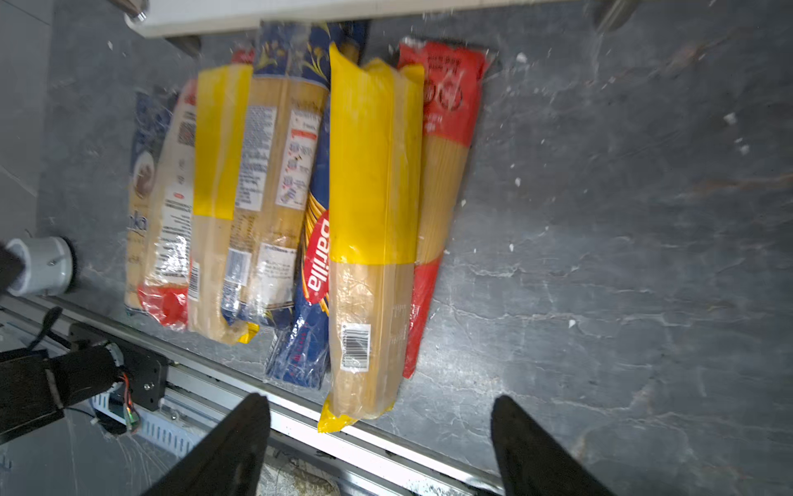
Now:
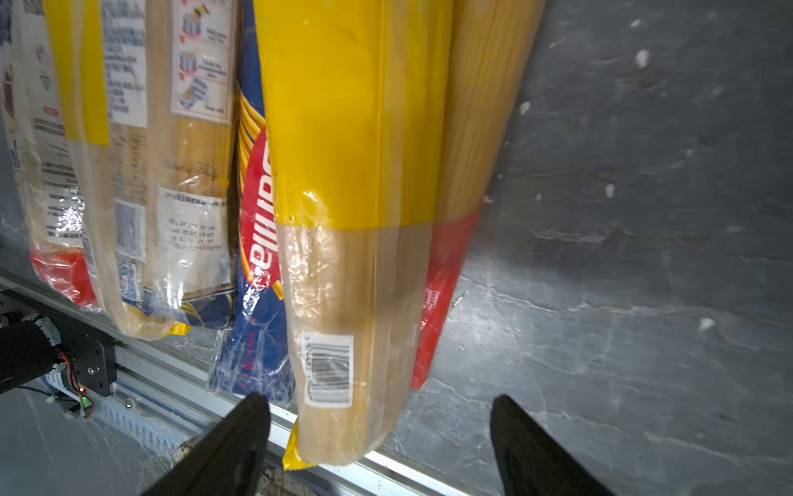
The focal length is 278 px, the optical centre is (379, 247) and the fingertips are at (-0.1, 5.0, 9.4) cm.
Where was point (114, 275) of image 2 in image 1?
[216, 296]
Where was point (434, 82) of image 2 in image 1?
[412, 194]
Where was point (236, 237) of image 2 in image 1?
[299, 272]
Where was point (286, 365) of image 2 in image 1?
[322, 357]
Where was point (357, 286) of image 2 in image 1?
[373, 296]
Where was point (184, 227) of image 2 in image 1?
[274, 265]
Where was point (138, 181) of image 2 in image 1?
[250, 239]
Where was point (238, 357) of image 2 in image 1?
[291, 350]
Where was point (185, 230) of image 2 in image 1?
[274, 267]
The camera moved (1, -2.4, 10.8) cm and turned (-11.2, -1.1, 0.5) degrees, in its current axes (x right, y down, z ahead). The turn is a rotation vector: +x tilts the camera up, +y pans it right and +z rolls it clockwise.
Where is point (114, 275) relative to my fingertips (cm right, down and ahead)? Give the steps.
In image 1: (216, 296)
Lens distortion: small
Corrected for the turn = (216, 296) rotated by (11.2, 1.1, -0.5) degrees = (226, 242)
Parallax in x = 226 - 114 = 112 px
Pixels from centre = 226 - 379 = -153 px
Depth = (focal length * move right - pixels from centre * move ahead) / parallax = (278 * 1 - (-153) * 10.8) / 112 = (278 - (-1652.4)) / 112 = 1930.4 / 112 = 17.2 cm
Right of the camera = (x - centre x) * depth / focal length = (114 - 379) * 17.2 / 278 = -16.4 cm
Down from the camera = (y - centre y) * depth / focal length = (275 - 247) * 17.2 / 278 = 1.7 cm
From the fingertips = (right, down, depth) - fingertips = (-16.4, 1.7, 17.2) - (-0.1, 5.0, 9.4) = (-16.3, -3.3, 7.8) cm
If I closed now, would that point be between the fingertips? no
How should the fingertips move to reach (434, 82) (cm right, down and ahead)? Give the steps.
In image 1: (412, 194)
Lens distortion: small, but non-square pixels can throw off triangulation
Estimated depth ~ 11.6 cm
Right of the camera ~ 2.3 cm
Down from the camera ~ -6.5 cm
From the fingertips = (right, down, depth) - fingertips = (2.3, -6.5, 11.6) - (-0.1, 5.0, 9.4) = (2.4, -11.5, 2.2) cm
If I closed now, would that point be between the fingertips? no
